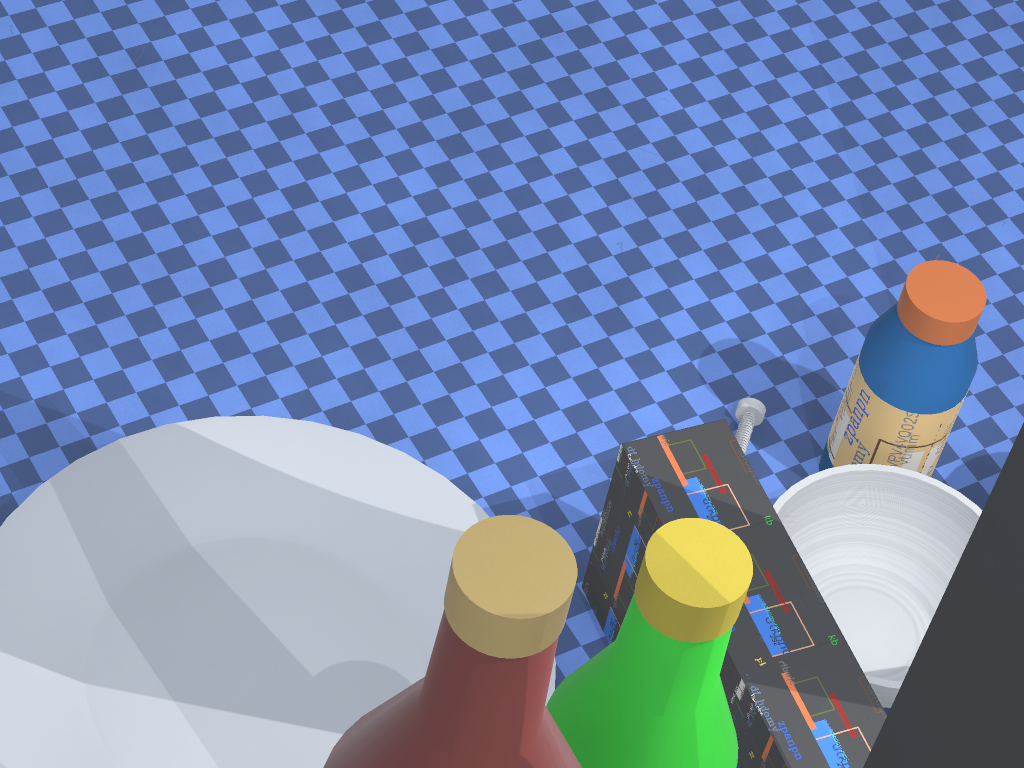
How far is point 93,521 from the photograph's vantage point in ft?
3.166

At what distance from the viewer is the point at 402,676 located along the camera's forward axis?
0.952 metres

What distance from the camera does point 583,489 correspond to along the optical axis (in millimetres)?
1021

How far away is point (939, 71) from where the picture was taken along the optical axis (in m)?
1.200

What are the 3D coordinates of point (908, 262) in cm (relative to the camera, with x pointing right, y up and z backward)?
(16.9, 5.2, -112.2)

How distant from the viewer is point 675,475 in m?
0.916

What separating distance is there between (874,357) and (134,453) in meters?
0.278

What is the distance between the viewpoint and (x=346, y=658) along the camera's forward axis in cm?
95.3

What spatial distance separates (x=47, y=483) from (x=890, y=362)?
31.3cm

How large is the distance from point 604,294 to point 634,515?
7.14 inches

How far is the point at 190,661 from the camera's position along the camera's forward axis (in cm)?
94.3

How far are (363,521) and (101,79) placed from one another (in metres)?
0.259

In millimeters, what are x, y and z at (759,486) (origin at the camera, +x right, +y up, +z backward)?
(86, -36, -918)

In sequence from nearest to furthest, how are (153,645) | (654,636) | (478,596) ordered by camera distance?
(478,596) < (654,636) < (153,645)

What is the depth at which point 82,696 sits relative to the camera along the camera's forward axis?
92.8cm

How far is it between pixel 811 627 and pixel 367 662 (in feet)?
0.555

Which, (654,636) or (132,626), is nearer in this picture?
(654,636)

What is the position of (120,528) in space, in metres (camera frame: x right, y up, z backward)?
(-0.144, -0.053, -0.968)

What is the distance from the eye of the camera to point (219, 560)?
3.190 feet

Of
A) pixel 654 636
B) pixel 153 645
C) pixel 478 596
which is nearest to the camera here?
pixel 478 596

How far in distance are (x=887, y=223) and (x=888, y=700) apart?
0.268m
